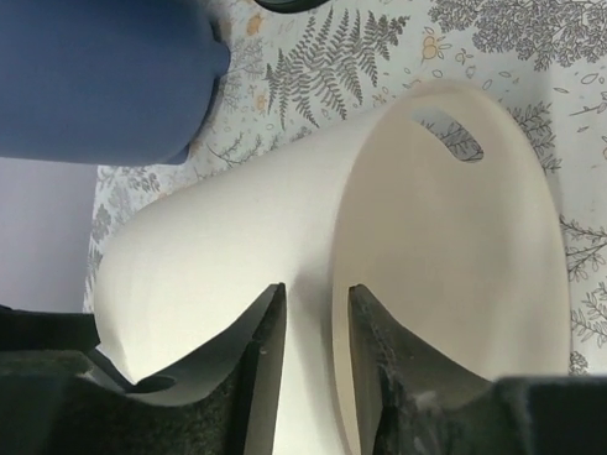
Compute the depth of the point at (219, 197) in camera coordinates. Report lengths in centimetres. Somewhere near 21.8 centimetres.
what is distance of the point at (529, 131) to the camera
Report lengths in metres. Close to 0.282 metres.
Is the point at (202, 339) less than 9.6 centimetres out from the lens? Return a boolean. false
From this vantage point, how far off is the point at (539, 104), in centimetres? I'd say 27.9 centimetres.
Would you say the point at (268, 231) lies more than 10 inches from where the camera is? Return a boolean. false
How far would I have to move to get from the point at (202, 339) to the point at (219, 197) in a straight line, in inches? It comes to 2.4 inches.
